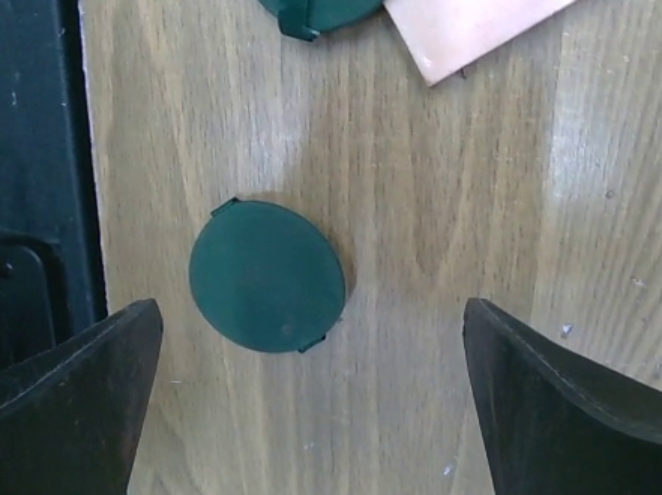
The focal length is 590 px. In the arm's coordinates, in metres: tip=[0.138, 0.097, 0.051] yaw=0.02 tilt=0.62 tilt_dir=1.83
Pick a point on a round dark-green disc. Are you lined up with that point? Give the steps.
Round dark-green disc: pixel (266, 281)
Spot straight below the gripper: (332, 269)
Offset right in the image ~ -0.021 m
Offset up in the image ~ -0.006 m
Image right, in the arm's axes = (cos(yaw), sin(yaw)) = (cos(0.02), sin(0.02)) = (1.000, 0.020)
Image up, in the arm's axes = (-sin(yaw), cos(yaw)) = (-0.020, 1.000)
Move = offset right * image right + offset up * image up = -0.021 * (1.000, 0.020) + (-0.006) * (-0.020, 1.000) = (-0.021, -0.006) m
New position = tip + move = (0.138, 0.097) + (-0.021, -0.006) = (0.117, 0.091) m
Distance to move = sqrt((-0.021)**2 + (-0.006)**2) = 0.022 m
Lined up (within 0.02 m)? 0.022 >= 0.02, so no
